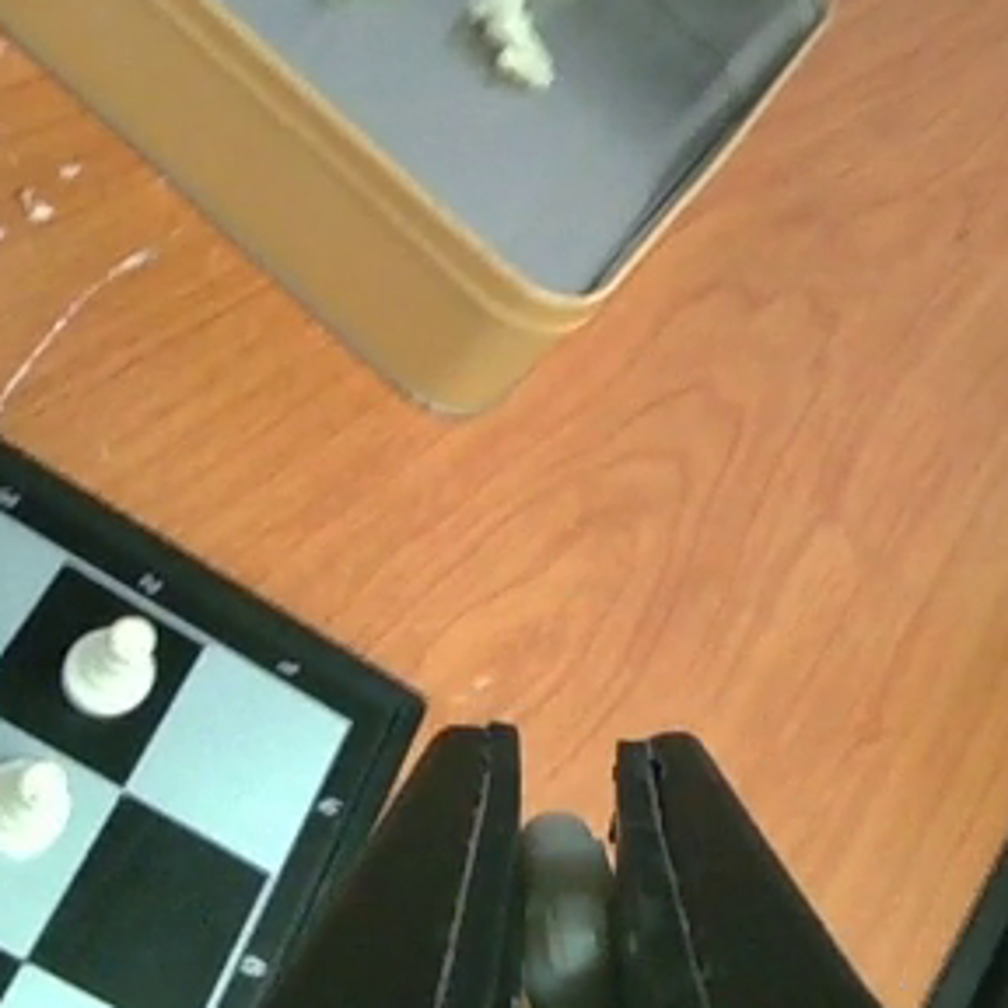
camera to the cream-white pawn at 110,677 distance pls
Give it in millimetres. Reply in plain English.
Close to 243 mm.

How far should the jaws open to grab the cream-white pawn at 110,677 in millimetres? Reply in plain English.
My estimate is 15 mm.

